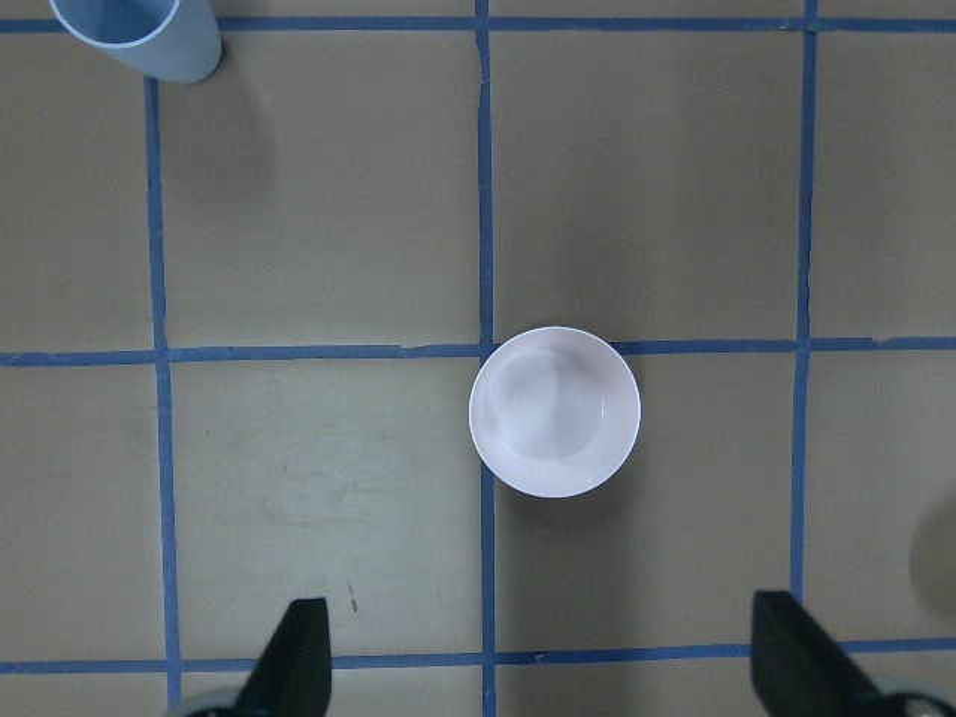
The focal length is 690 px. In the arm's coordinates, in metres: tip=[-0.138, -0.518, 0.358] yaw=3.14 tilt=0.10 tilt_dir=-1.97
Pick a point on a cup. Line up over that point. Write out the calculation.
Cup: pixel (165, 38)
Spot straight below the gripper: (485, 432)
Gap right in the picture ≈ -0.186 m
Gap up in the picture ≈ 0.248 m
Picture right, in the arm's axes = (cos(yaw), sin(yaw)) = (cos(3.14), sin(3.14)) = (-1.000, 0.002)
Picture up, in the arm's axes = (-sin(yaw), cos(yaw)) = (-0.002, -1.000)
Move = gap right × picture right + gap up × picture up = -0.186 × (-1.000, 0.002) + 0.248 × (-0.002, -1.000) = (0.186, -0.248) m
Goal = tip + move = (-0.138, -0.518) + (0.186, -0.248) = (0.048, -0.766) m
Distance to move = √(0.186² + (-0.248)²) = 0.310 m
Already lined up (within 0.02 m)? 0.310 ≥ 0.02, so no
